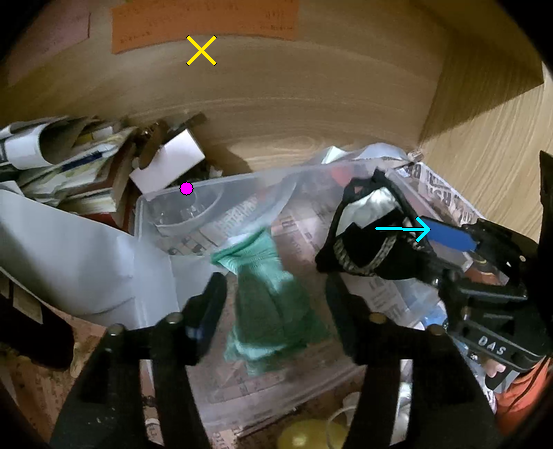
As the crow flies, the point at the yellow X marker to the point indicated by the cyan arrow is 279 mm.
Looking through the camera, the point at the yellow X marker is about 158 mm away.
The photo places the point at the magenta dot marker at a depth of 155 mm.
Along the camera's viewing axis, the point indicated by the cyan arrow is 144 mm out.
